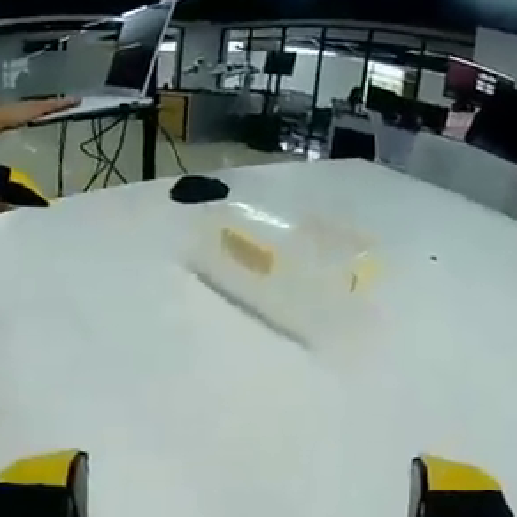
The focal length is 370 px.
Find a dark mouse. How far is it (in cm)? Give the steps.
Location: (193, 188)
Edge pixels: (170, 189), (229, 189)
Apparent size = 229 - 170 = 59 px
True size ≈ 10.1 cm
Distance = focal length · true size / apparent size = 370 · 10.1 / 59 = 63.3 cm
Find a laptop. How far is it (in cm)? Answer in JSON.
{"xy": [142, 29], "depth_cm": 73.5}
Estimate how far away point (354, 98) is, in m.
4.783
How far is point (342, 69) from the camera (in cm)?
493.5
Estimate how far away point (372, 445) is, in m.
0.228
